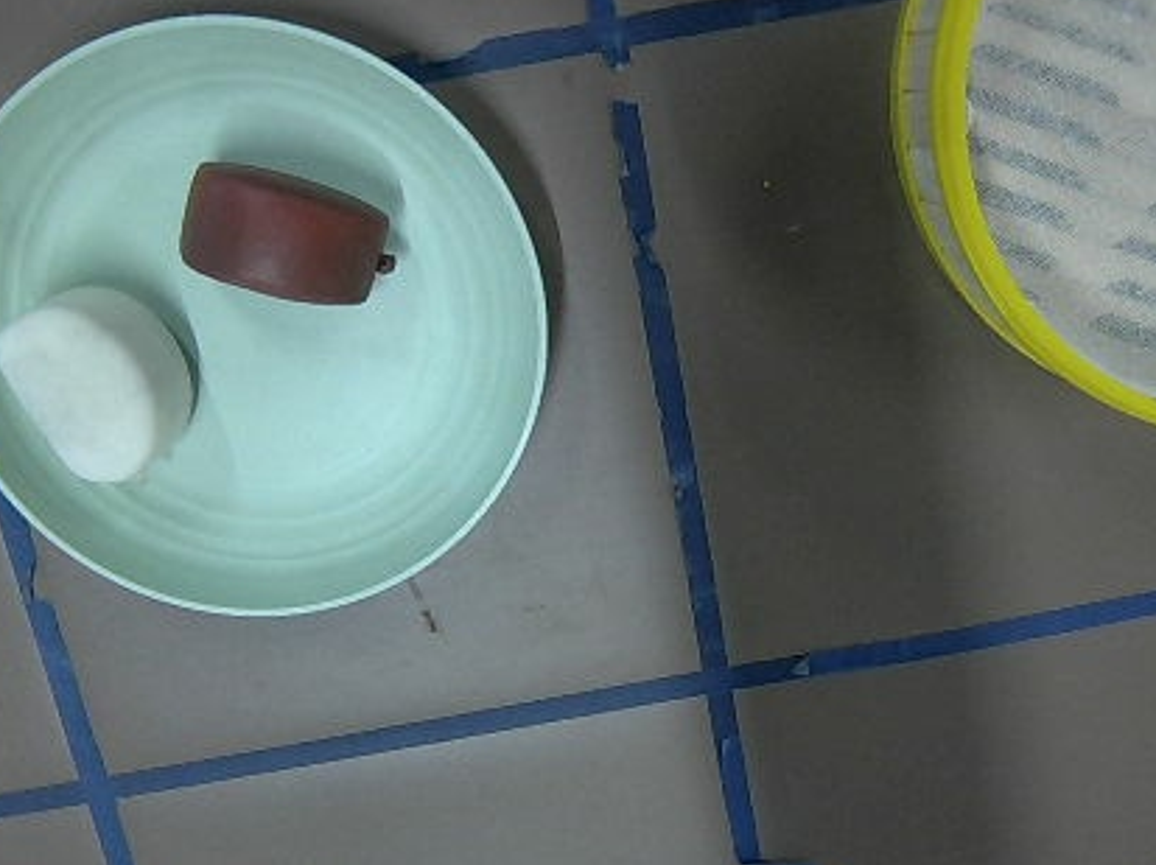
Side to side, the width of the reddish-brown bun @ 292,230 is about 4 centimetres.
As far as I can tell, the white bun @ 99,384 is 41 centimetres from the camera.
The true width of the white bun @ 99,384 is 5 centimetres.
As the crow flies, the white bun @ 99,384 to the reddish-brown bun @ 292,230 is 8 centimetres.
